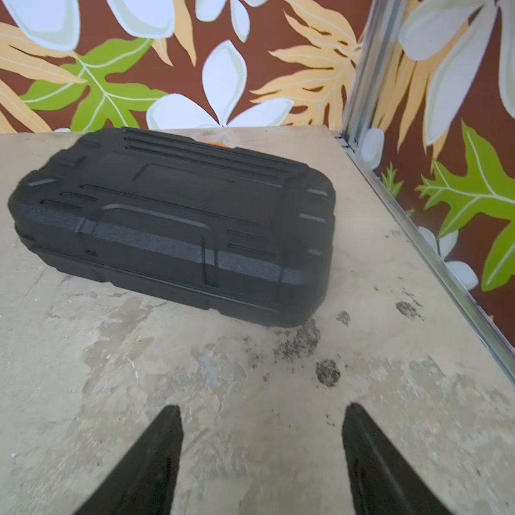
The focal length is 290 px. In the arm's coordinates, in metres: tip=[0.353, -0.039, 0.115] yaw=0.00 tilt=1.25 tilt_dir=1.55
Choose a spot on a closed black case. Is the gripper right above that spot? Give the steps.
Closed black case: pixel (171, 223)
Where the gripper would land: (251, 483)
Error right in the picture ≈ -0.061 m
Error up in the picture ≈ 0.125 m
Picture right, in the arm's axes = (cos(yaw), sin(yaw)) = (cos(0.00), sin(0.00)) = (1.000, 0.000)
Picture up, in the arm's axes = (-sin(yaw), cos(yaw)) = (0.000, 1.000)
Move = error right · picture right + error up · picture up = -0.061 · (1.000, 0.000) + 0.125 · (0.000, 1.000) = (-0.061, 0.125) m
New position = tip + move = (0.353, -0.039) + (-0.061, 0.125) = (0.292, 0.086) m
Distance to move = √((-0.061)² + 0.125²) = 0.139 m
Lined up (within 0.02 m)? 0.139 ≥ 0.02, so no
